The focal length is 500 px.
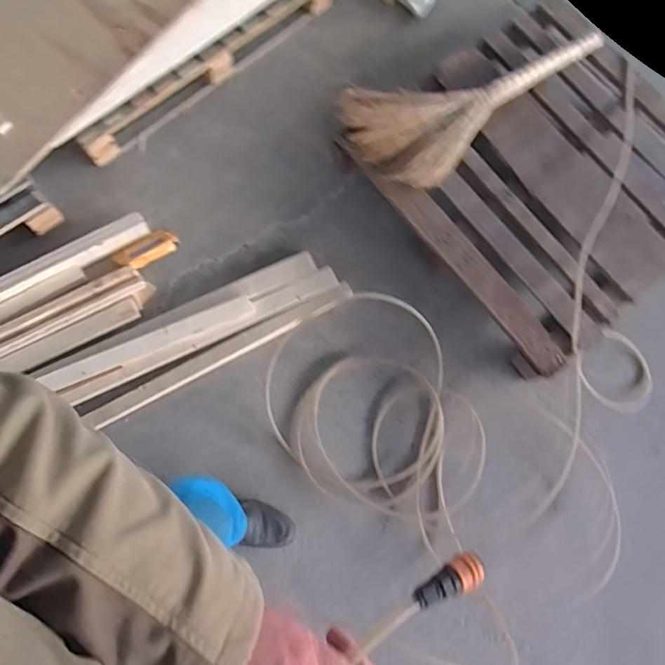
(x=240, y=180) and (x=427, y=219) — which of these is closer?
(x=427, y=219)

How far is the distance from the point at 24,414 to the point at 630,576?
1.408 m

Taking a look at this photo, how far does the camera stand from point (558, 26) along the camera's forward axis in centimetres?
161.2

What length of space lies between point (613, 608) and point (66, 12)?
6.106 feet

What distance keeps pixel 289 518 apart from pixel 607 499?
29.84 inches

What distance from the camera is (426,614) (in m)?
1.223

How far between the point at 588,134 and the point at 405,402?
3.095ft

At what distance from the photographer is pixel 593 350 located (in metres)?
1.394

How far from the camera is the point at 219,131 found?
4.994ft

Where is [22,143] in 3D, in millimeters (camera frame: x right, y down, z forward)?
(-646, -394, 1045)

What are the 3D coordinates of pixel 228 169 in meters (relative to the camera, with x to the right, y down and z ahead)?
(-0.313, -0.490, 1.504)

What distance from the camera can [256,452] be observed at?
1.287 m

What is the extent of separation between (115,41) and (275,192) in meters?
0.551

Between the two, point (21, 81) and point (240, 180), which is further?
point (240, 180)

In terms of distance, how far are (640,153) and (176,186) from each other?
1.390 meters

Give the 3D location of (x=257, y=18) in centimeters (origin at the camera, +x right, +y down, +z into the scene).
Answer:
(-23.4, -97.5, 155.6)

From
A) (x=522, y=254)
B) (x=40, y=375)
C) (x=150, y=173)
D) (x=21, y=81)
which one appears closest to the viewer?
(x=21, y=81)

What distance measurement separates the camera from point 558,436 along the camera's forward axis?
1.201m

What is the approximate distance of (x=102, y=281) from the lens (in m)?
1.335

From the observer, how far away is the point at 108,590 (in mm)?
278

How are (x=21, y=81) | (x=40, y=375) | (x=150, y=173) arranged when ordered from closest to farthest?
(x=21, y=81) < (x=40, y=375) < (x=150, y=173)

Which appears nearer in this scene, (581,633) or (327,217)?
(581,633)

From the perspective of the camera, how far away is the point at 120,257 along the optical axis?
1384 millimetres
